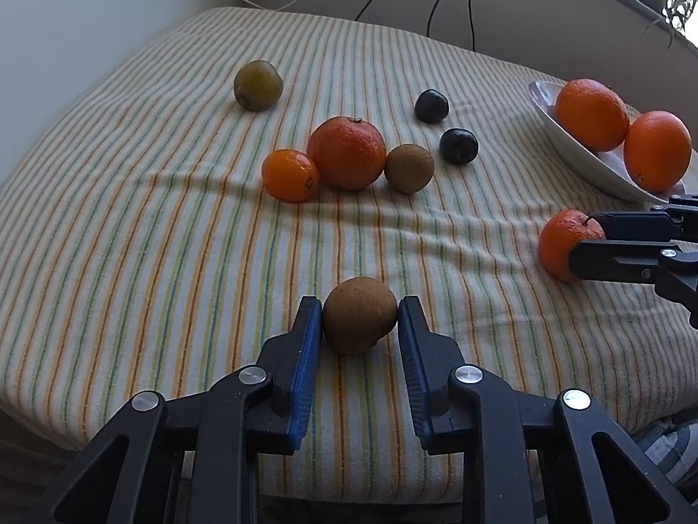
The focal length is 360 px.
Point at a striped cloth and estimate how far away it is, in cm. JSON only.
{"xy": [131, 259], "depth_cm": 12.6}
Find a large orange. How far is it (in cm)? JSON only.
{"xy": [345, 148], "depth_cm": 16.3}
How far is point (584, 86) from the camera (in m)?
0.25
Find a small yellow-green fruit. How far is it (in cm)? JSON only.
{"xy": [258, 83], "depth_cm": 21.2}
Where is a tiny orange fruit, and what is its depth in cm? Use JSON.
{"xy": [290, 175], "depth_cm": 15.8}
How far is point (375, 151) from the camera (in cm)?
16.8
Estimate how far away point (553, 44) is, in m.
0.53
